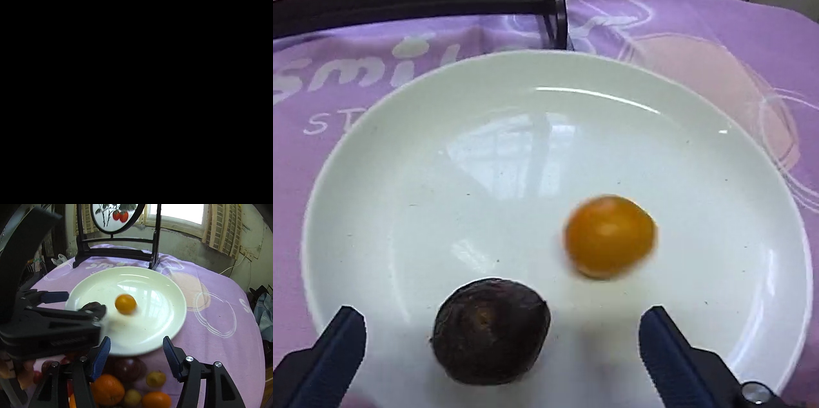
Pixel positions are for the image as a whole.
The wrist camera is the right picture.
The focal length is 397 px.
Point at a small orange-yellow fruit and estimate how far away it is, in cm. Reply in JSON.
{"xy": [609, 237], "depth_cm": 16.5}
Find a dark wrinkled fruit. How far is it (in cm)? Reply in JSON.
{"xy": [491, 332], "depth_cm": 14.4}
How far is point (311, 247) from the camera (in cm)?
16.2
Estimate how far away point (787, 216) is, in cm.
17.8
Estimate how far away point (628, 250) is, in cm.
16.5
